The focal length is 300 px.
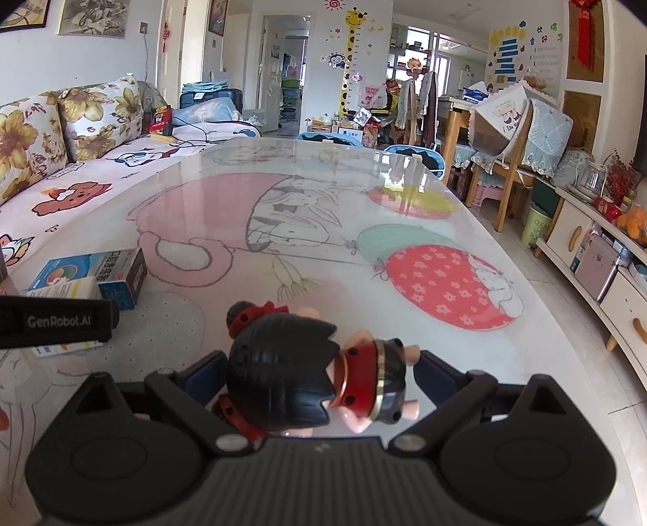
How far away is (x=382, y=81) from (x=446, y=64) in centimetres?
171.2

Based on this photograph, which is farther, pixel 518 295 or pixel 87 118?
pixel 87 118

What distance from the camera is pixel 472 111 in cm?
137.3

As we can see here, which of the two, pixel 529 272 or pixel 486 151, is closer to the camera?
pixel 529 272

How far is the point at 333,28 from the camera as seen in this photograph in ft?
9.005

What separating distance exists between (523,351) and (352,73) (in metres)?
3.963

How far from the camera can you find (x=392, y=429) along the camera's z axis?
0.124 meters

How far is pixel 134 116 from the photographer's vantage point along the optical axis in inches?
41.87

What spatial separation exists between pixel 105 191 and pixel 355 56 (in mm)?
3620

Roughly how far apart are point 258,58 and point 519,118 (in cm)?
323.5

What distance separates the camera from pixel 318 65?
3058mm

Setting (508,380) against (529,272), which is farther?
(529,272)

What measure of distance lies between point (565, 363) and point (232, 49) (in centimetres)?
380.1

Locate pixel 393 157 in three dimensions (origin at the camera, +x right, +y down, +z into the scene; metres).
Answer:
(0.191, -0.343, 0.743)

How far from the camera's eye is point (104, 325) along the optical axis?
135 millimetres

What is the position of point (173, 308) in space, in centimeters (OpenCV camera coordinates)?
(-10.3, 1.5, 19.2)

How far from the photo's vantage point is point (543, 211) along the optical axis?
1.321 m

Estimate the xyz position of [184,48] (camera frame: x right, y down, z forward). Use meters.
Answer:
(-1.223, -2.109, 1.861)

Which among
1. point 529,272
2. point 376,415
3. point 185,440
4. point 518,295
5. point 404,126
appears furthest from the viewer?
point 404,126

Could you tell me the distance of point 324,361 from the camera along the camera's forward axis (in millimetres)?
107

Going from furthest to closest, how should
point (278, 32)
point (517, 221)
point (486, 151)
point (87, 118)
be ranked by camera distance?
point (278, 32)
point (517, 221)
point (486, 151)
point (87, 118)

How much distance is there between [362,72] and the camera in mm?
3067

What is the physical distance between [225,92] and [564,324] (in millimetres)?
2093
